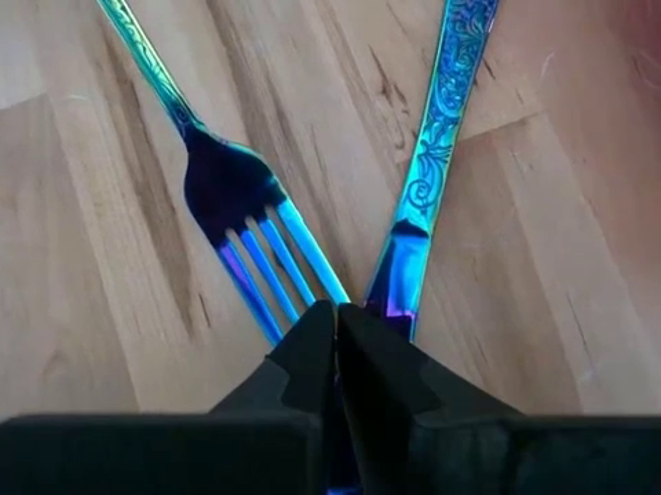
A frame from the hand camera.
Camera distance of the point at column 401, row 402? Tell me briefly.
That's 2.5 inches.
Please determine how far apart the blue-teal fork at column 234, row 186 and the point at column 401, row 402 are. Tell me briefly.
I'd say 3.2 inches.
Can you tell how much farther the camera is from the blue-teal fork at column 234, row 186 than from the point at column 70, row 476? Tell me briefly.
The blue-teal fork at column 234, row 186 is farther by 3.6 inches.
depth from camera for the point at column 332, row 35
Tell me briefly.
It's about 5.1 inches away.
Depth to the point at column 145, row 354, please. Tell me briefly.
4.6 inches from the camera.
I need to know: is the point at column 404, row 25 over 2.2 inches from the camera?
Yes
